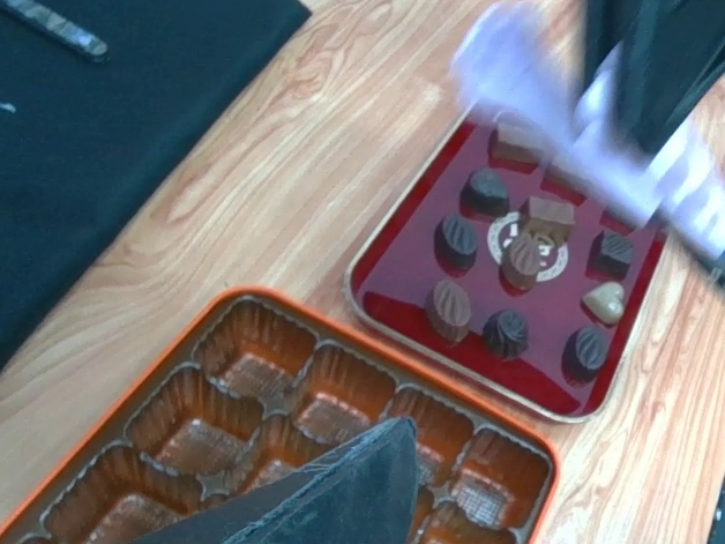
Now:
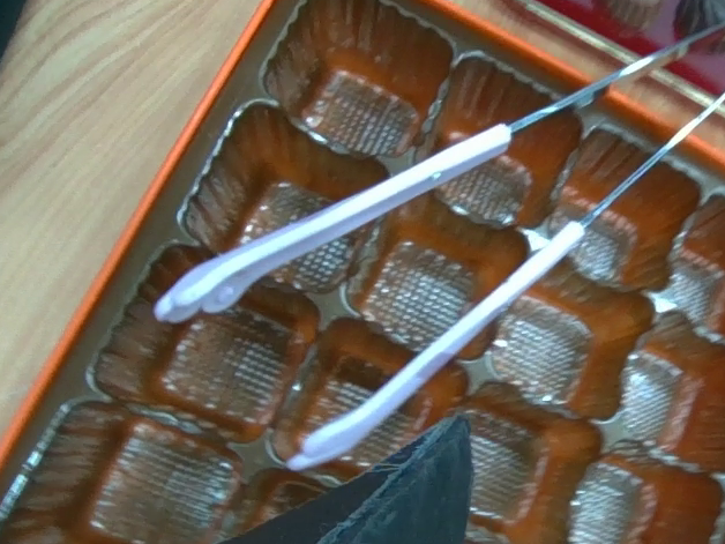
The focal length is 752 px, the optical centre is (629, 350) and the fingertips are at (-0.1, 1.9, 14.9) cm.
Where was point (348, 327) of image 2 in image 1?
[222, 499]
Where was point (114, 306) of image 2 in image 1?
[68, 479]
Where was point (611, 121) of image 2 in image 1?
[413, 386]
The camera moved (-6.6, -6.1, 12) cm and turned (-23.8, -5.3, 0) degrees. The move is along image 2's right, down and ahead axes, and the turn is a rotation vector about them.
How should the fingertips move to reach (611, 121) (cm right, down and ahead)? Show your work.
Match in image 1: (413, 386)
Lens distortion: small
With the camera's turn undone = (413, 386) rotated by (23.8, 5.3, 0) degrees = (475, 63)
Disparity in x = 475 - 611 = -136 px
Pixels from centre = 475 - 629 = -154 px
Depth = (focal length * move right - pixels from centre * move ahead) / disparity = (752 * (-6.6) - (-154) * 12) / (-136) = (-4963.2 - (-1848)) / (-136) = -3115.2 / (-136) = 22.9 cm
Right of the camera = (x - centre x) * depth / focal length = (611 - 629) * 22.9 / 752 = -0.5 cm
Down from the camera = (y - centre y) * depth / focal length = (121 - 350) * 22.9 / 752 = -7.0 cm
Offset = (right, down, depth) - fingertips = (-0.5, -7.0, 22.9) - (-0.1, 1.9, 14.9) = (-0.4, -8.9, 8.0) cm
Between the fingers? no
